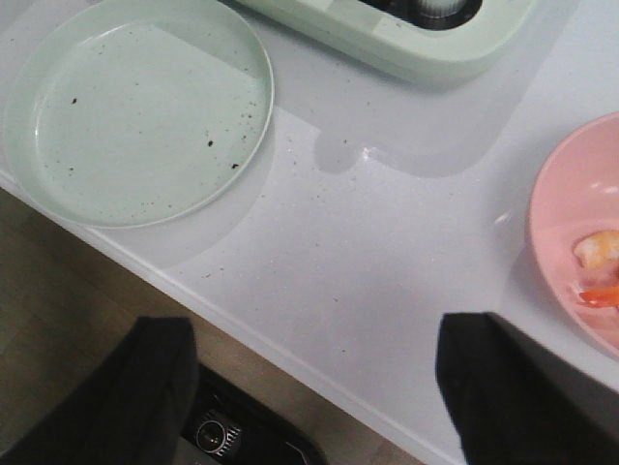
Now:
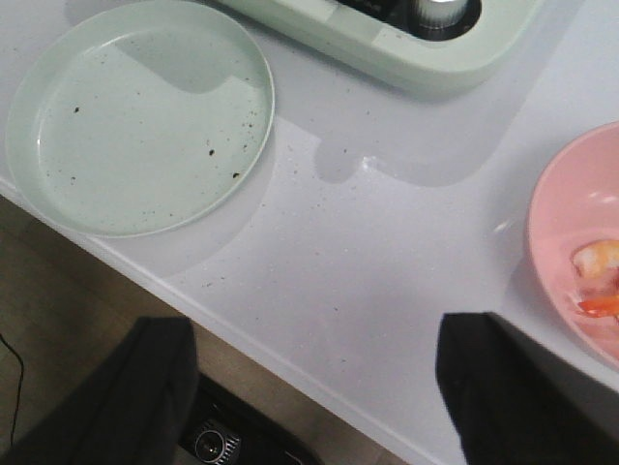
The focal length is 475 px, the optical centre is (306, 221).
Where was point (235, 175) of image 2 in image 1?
[234, 166]
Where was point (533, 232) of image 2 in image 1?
[534, 223]
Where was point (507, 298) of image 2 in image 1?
[507, 289]
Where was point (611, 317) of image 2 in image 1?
[612, 307]
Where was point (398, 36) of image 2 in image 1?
[399, 25]
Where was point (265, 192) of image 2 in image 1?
[265, 183]
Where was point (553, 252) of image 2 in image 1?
[554, 243]
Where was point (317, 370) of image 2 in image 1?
[317, 361]
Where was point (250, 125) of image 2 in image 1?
[250, 116]
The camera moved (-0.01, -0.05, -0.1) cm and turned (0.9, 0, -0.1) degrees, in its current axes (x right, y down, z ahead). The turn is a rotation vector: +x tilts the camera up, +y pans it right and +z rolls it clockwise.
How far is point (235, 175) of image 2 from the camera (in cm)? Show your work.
In image 1: (234, 166)
Lens distortion: small
With the camera's turn undone = (234, 166) rotated by (-0.9, 0, 0.1) degrees = (234, 173)
Parallax in y = 173 − 175 = -2 px, too small to triangulate
Depth ≈ 31.8 cm
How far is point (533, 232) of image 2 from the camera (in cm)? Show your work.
In image 1: (534, 223)
Lens distortion: small
With the camera's turn undone = (534, 223) rotated by (-0.9, 0, 0.1) degrees = (534, 231)
Parallax in x = 534 − 533 = 1 px, too small to triangulate
Depth ≈ 23.1 cm
